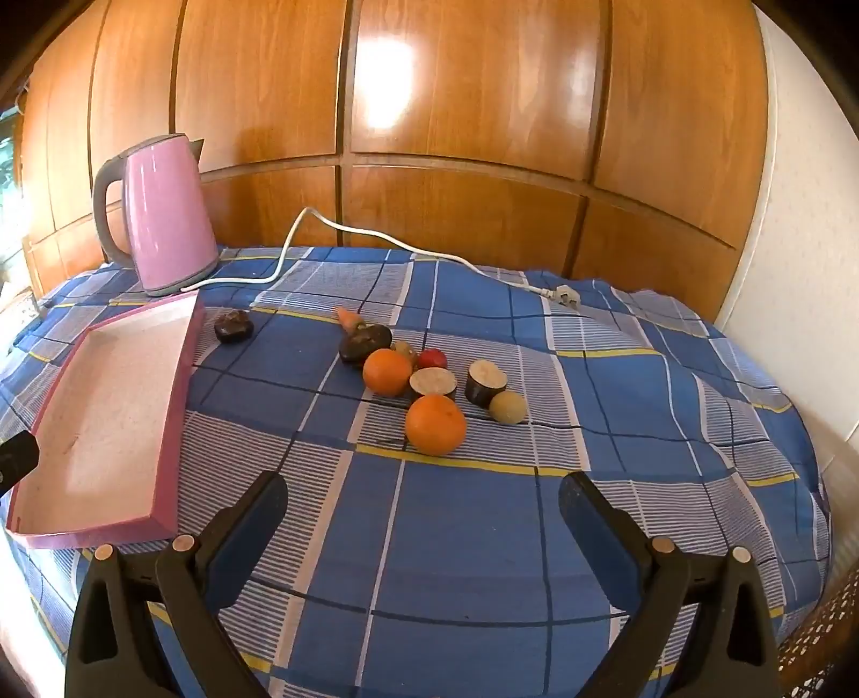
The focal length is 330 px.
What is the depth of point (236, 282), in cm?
39.3
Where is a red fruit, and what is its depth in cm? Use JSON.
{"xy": [430, 357], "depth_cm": 27.4}
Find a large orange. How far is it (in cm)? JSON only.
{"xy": [434, 420], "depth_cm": 20.3}
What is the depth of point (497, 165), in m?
0.412
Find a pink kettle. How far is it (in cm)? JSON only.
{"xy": [174, 251], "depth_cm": 35.1}
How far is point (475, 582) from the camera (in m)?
0.150
